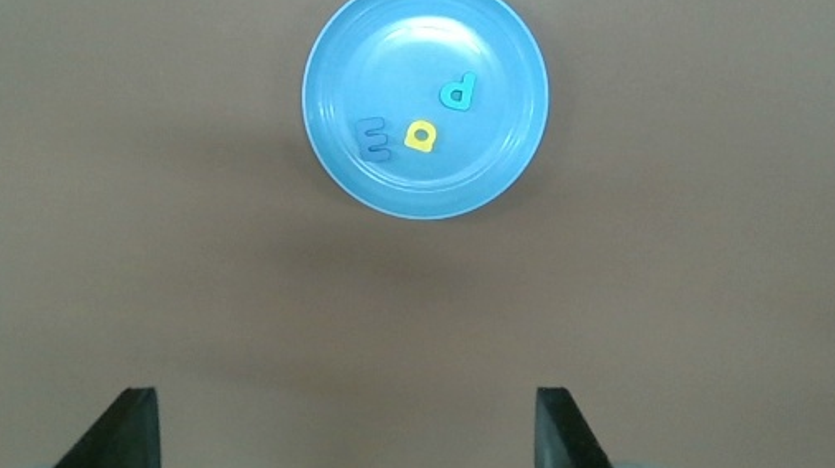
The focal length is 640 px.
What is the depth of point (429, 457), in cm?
60.2
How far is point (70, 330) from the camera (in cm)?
58.3
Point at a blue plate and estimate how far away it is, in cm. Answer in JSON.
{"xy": [426, 88], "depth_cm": 52.9}
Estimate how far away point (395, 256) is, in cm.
56.4
